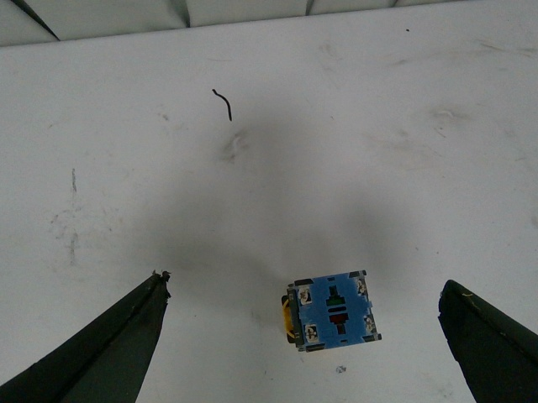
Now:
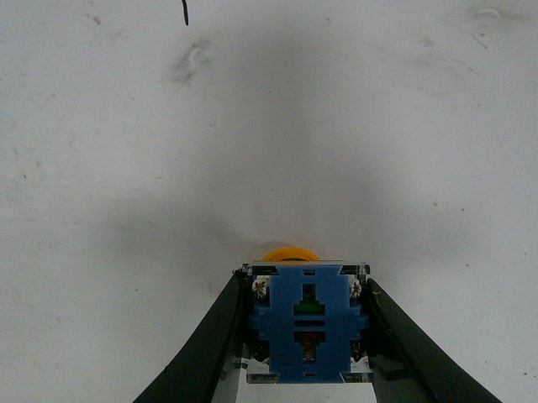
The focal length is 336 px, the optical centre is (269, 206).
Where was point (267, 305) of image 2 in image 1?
[310, 302]
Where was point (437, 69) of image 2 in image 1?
[411, 152]
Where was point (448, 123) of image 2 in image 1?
[422, 190]
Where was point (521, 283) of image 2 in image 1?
hidden
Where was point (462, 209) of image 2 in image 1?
[437, 252]
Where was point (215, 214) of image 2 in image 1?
[254, 257]
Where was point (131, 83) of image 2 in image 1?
[190, 161]
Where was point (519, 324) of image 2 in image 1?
hidden
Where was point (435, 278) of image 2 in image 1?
[421, 304]
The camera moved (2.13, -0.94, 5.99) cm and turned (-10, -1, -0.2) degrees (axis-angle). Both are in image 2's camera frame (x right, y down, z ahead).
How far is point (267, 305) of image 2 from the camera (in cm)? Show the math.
Same point in image 1: (310, 302)
Lens distortion: small
Corrected for the turn = (310, 302) rotated by (10, 1, 0.2) degrees = (314, 241)
Parallax in y = 241 - 305 = -64 px
Pixels from centre = 241 - 206 = 35 px
Depth = (focal length * move down - pixels from centre * move ahead) / parallax = (336 * (-0.94) - 35 * 5.99) / (-64) = (-315.84 - 209.65) / (-64) = -525.49 / (-64) = 8.2 cm
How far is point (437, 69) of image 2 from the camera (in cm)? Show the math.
Same point in image 1: (411, 152)
Lens distortion: small
Corrected for the turn = (411, 152) rotated by (10, 1, 0.2) degrees = (425, 89)
Parallax in y = 89 - 69 = 20 px
Pixels from centre = 89 - 206 = -117 px
Depth = (focal length * move down - pixels from centre * move ahead) / parallax = (336 * (-0.94) - (-117) * 5.99) / 20 = (-315.84 - (-700.83)) / 20 = 384.99 / 20 = 19.2 cm
